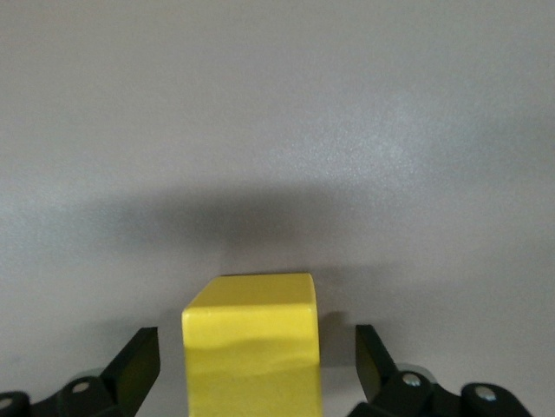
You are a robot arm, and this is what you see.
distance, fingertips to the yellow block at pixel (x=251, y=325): 0.04 m
